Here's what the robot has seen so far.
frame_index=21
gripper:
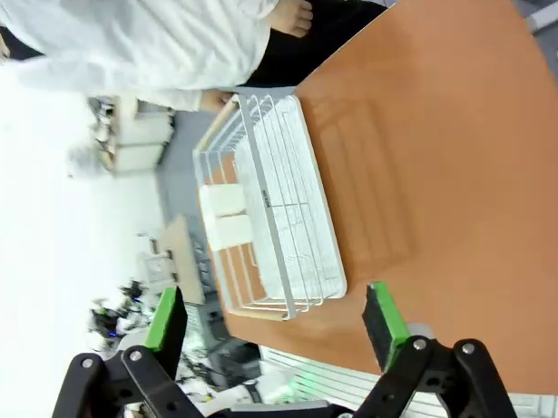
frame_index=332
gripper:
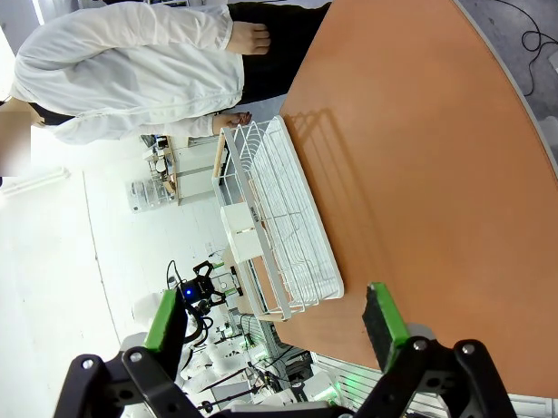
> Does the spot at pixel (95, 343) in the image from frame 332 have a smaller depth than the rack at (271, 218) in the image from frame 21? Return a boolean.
false
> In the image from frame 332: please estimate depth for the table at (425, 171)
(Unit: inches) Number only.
15.1
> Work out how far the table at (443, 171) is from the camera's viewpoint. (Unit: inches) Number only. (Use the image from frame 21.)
16.3
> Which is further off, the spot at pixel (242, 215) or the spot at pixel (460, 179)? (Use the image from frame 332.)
spot at pixel (242, 215)
